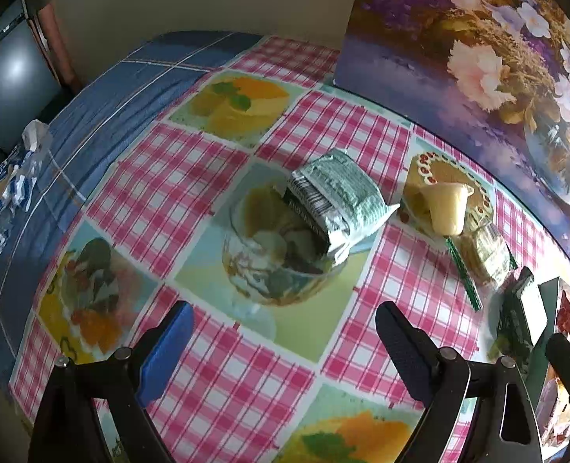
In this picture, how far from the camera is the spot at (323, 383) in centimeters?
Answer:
about 13.1cm
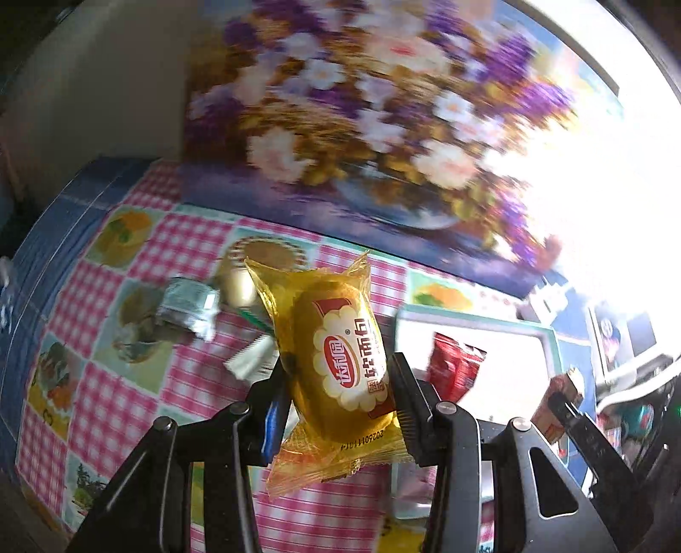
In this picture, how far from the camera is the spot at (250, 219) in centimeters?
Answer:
about 34.6cm
